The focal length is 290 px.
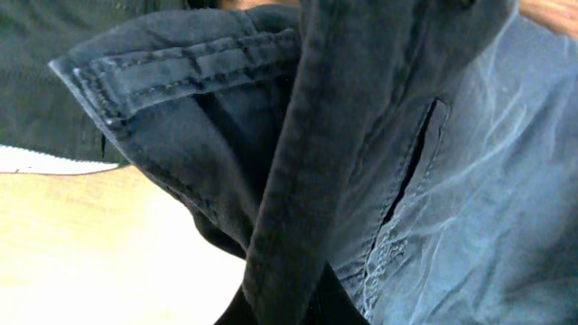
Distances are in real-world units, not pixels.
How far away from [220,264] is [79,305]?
123 millimetres

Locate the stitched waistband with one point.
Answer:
(203, 69)

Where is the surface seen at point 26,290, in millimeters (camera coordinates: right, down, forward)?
(-215, 103, 236)

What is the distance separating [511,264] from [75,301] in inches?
14.07

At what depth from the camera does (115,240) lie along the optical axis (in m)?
0.232

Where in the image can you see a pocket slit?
(411, 171)

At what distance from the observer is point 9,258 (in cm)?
23.1

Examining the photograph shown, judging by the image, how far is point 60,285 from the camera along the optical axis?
0.237 metres

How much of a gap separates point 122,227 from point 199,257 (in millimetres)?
64

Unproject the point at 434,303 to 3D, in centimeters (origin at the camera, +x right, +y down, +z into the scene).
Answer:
(12.0, 11.8, 24.3)

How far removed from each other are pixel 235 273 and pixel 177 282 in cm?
4.8

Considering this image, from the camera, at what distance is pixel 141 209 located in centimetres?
22.8

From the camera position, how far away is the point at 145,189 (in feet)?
0.738

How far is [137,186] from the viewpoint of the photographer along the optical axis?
0.224 metres

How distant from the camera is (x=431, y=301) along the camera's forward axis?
0.794ft

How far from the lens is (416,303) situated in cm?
24.1
